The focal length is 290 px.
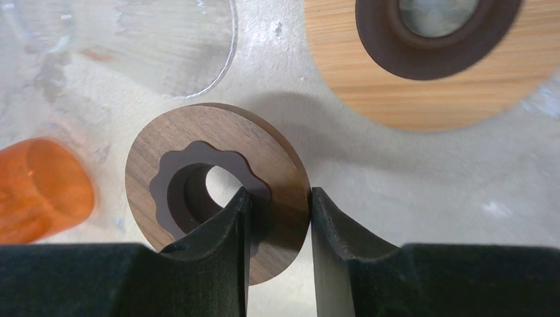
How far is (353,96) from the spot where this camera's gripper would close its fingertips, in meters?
0.06

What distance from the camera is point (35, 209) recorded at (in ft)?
0.74

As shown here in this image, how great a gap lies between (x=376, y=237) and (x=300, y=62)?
11.8 centimetres

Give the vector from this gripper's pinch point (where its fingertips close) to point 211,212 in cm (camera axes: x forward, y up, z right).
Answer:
(1.9, -1.4, -4.2)

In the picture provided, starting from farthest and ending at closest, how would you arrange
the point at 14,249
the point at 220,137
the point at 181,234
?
the point at 181,234 → the point at 220,137 → the point at 14,249

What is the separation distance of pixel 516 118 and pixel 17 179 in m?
0.33

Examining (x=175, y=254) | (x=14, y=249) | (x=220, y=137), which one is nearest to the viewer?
(x=14, y=249)

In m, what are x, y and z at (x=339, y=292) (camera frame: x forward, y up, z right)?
(0.075, -0.034, 0.014)

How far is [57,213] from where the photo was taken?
0.24 meters

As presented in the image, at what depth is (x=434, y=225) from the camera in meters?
0.18

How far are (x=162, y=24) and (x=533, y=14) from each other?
0.20 m

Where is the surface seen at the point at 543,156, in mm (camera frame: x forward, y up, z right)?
(147, 4, 134)

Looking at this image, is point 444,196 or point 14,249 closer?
point 14,249

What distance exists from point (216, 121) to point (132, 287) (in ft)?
0.32

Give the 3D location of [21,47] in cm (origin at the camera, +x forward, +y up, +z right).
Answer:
(22.8, 9.3, -21.2)

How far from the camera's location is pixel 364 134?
0.17m

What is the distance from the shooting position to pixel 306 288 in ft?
0.75

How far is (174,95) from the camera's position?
201 mm

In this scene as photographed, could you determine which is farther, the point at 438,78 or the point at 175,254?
the point at 438,78

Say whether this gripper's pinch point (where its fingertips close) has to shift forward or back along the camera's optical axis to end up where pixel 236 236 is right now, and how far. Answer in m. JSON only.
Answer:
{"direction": "back", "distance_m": 0.054}

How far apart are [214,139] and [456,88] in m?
0.12

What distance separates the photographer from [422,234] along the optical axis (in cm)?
18.2

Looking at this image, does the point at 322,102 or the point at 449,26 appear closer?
the point at 449,26

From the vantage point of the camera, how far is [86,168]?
257 millimetres

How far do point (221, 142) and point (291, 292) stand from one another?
6.34 inches

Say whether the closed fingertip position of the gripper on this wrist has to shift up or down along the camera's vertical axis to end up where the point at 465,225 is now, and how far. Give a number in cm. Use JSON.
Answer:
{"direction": "down", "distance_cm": 2.3}

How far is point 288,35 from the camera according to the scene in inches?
6.44
